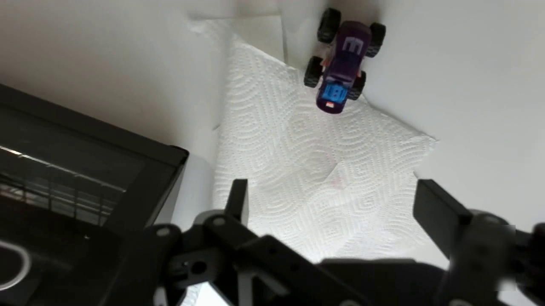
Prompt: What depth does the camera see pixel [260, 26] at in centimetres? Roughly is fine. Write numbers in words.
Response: Twenty-eight centimetres.

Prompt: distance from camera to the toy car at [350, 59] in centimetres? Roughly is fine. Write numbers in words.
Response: Twenty-five centimetres.

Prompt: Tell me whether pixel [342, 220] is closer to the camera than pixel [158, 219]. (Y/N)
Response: N.

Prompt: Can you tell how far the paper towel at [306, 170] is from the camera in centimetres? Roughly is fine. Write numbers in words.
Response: Thirty-four centimetres.

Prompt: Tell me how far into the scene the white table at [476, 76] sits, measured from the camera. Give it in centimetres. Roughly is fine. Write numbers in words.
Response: Thirty centimetres.

